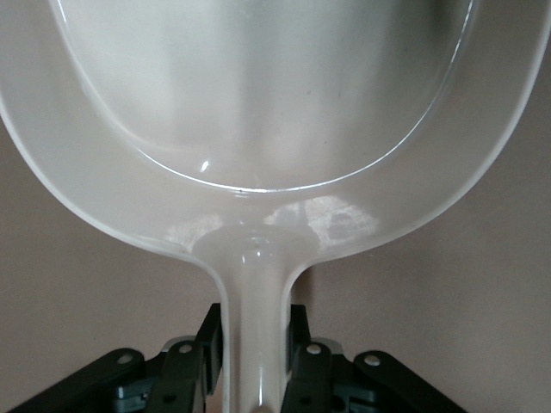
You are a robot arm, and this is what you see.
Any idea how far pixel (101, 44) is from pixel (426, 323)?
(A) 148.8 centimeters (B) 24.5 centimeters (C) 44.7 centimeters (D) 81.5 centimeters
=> B
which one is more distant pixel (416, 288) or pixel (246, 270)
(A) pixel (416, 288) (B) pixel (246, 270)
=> A
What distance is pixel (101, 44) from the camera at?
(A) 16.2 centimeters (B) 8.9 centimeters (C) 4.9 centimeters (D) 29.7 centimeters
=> A
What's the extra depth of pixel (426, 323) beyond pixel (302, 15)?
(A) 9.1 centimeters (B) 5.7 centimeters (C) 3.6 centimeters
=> B
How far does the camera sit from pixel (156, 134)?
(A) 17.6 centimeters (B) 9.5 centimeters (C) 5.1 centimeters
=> A
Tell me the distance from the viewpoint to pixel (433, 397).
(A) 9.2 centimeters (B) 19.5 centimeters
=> A
